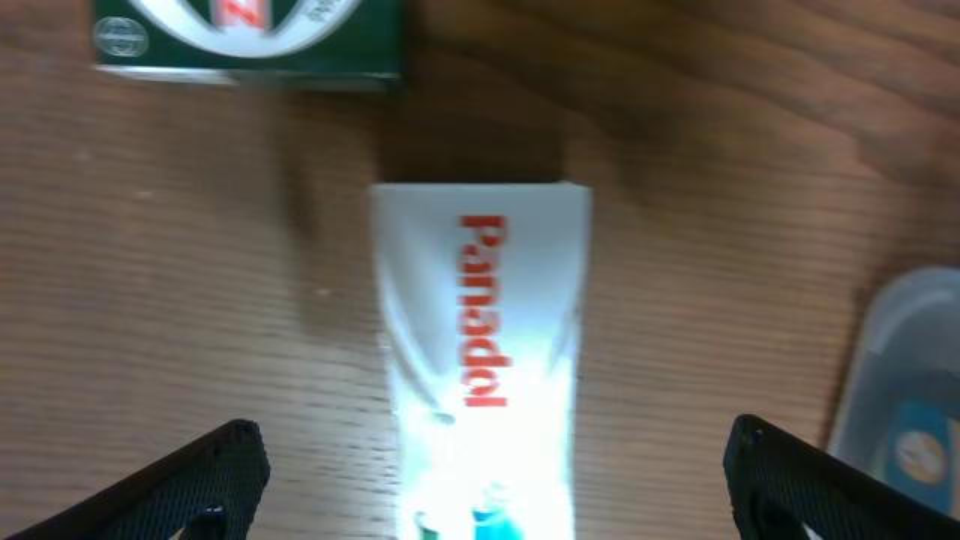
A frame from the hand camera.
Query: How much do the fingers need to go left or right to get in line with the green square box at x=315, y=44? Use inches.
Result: 1.4 in to the left
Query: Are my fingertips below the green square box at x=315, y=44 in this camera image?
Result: yes
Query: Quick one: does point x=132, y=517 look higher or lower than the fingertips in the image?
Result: lower
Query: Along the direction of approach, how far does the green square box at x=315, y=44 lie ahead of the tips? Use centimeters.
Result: 4.3 cm
